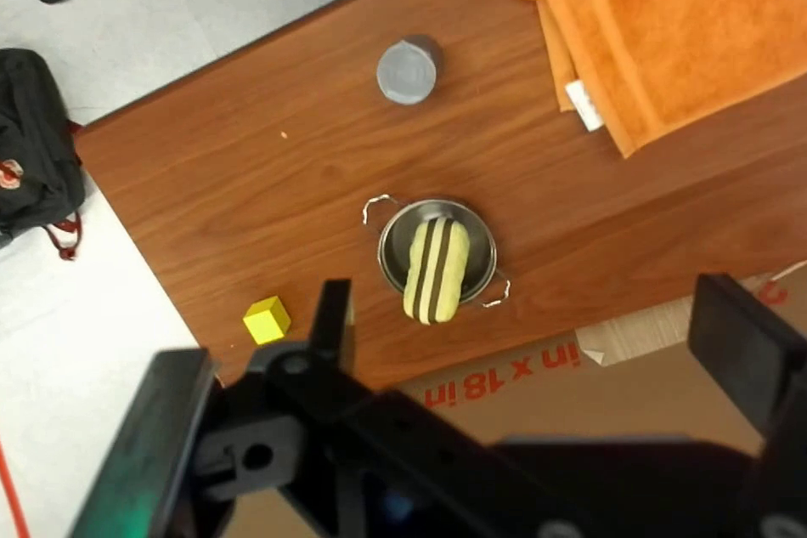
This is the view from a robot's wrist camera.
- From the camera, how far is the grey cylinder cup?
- 17.3 inches
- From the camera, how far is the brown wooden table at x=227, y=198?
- 22.2 inches
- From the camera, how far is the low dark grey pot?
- 20.9 inches
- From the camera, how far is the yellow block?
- 22.6 inches
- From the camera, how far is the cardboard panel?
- 20.0 inches
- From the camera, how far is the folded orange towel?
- 17.3 inches
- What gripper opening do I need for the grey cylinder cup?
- 1.7 inches
